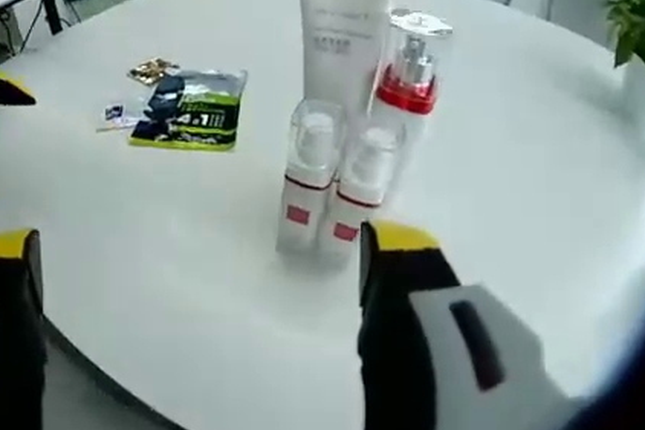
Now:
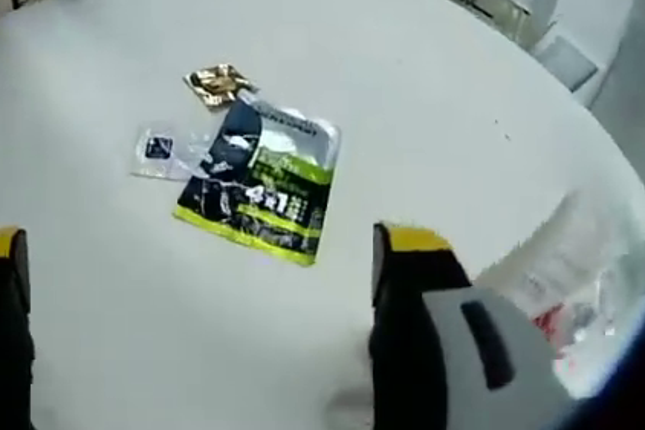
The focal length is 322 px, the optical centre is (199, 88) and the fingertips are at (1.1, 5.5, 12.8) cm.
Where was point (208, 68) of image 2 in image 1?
[143, 63]
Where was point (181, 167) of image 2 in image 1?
[129, 119]
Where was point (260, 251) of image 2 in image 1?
[194, 149]
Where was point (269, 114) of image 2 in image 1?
[190, 76]
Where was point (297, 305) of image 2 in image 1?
[227, 174]
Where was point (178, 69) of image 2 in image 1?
[120, 71]
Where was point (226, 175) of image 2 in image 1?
[163, 115]
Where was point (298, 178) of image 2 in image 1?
[214, 105]
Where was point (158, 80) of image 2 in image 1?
[106, 79]
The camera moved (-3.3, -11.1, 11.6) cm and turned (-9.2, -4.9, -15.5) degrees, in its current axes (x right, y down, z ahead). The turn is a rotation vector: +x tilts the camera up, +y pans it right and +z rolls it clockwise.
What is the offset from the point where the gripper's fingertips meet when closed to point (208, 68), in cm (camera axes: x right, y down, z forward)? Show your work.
Match in image 1: (143, 63)
Lens distortion: small
Corrected for the turn = (143, 63) rotated by (9.2, 4.9, 15.5) degrees = (185, 0)
Disparity in y = 0 - 68 = -68 px
Pixels from centre = 0 - 88 = -88 px
Depth = (focal length · move down - pixels from centre · move ahead) / disparity = (322 · (-11.1) - (-88) · 11.6) / (-68) = (-3574.2 - (-1020.8)) / (-68) = -2553.4 / (-68) = 37.6 cm
Right of the camera = (x - centre x) · depth / focal length = (208 - 199) · 37.6 / 322 = 1.1 cm
Down from the camera = (y - centre y) · depth / focal length = (68 - 88) · 37.6 / 322 = -2.3 cm
Offset = (right, down, depth) - fingertips = (1.1, -2.3, 37.6) - (1.1, 5.5, 12.8) = (0.0, -7.8, 24.8) cm
Would closing now pinch that exact spot? no
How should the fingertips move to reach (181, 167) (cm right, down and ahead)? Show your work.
Match in image 1: (129, 119)
Lens distortion: small
Corrected for the turn = (129, 119) rotated by (9.2, 4.9, 15.5) degrees = (158, 52)
Disparity in y = 52 - 167 = -115 px
Pixels from centre = 52 - 88 = -36 px
Depth = (focal length · move down - pixels from centre · move ahead) / disparity = (322 · (-11.1) - (-36) · 11.6) / (-115) = (-3574.2 - (-417.6)) / (-115) = -3156.6 / (-115) = 27.4 cm
Right of the camera ≈ -1.6 cm
Down from the camera ≈ 6.9 cm
Offset = (right, down, depth) - fingertips = (-1.6, 6.9, 27.4) - (1.1, 5.5, 12.8) = (-2.7, 1.4, 14.6) cm
Would closing now pinch that exact spot? no
